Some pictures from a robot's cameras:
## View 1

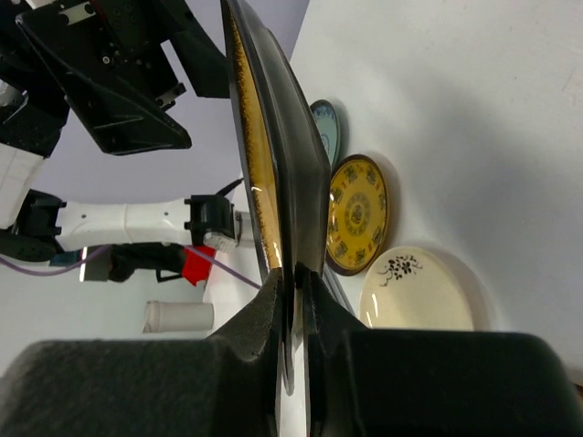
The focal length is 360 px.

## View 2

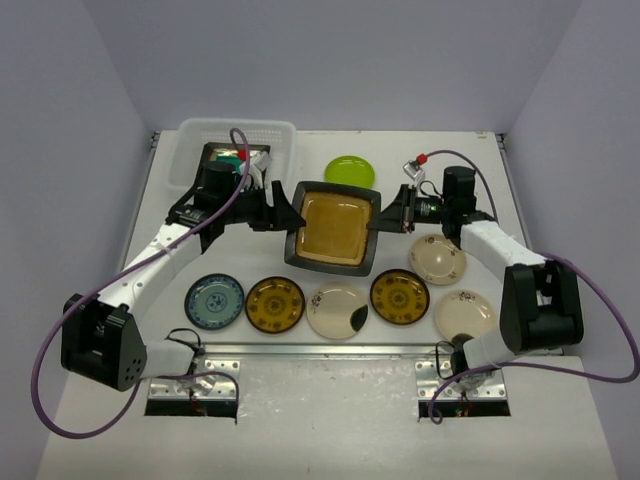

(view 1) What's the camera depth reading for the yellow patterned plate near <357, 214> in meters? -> 0.446 m.
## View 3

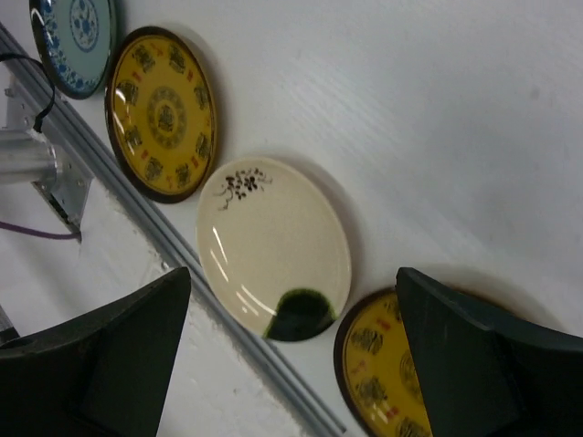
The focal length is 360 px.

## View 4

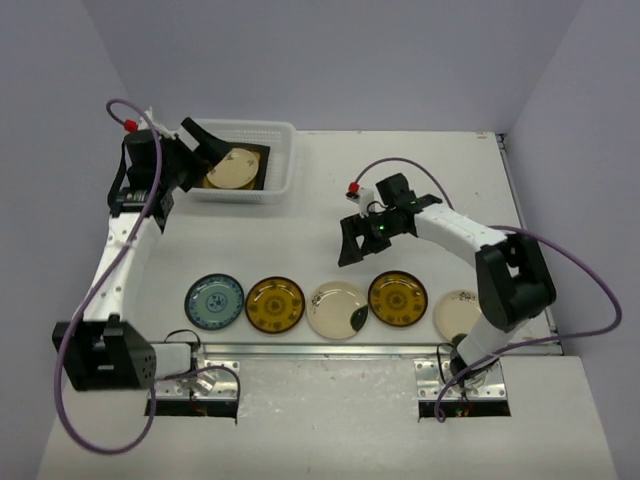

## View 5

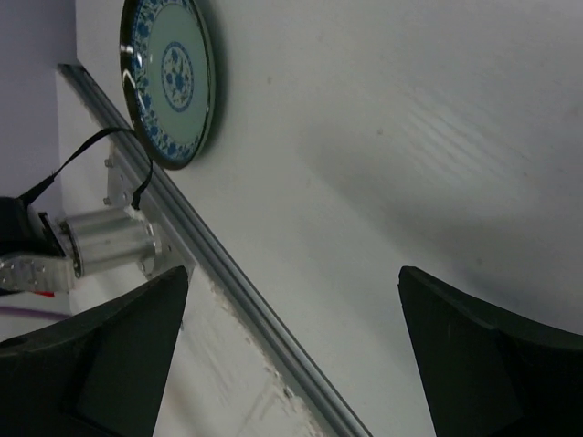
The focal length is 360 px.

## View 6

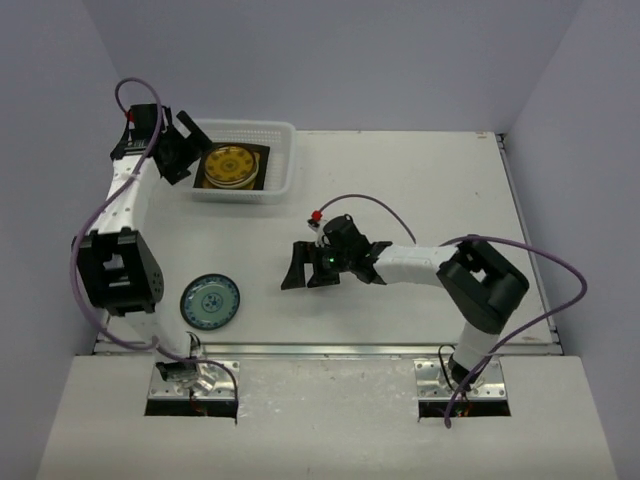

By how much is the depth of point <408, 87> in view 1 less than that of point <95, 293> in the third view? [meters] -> 0.097 m.
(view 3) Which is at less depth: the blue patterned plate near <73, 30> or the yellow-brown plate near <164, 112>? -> The yellow-brown plate.
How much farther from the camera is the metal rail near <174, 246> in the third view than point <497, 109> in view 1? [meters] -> 0.082 m.
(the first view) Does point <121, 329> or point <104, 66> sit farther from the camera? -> Point <121, 329>.
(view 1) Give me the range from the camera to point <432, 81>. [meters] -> 0.357 m.
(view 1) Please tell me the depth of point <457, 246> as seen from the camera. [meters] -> 0.311 m.
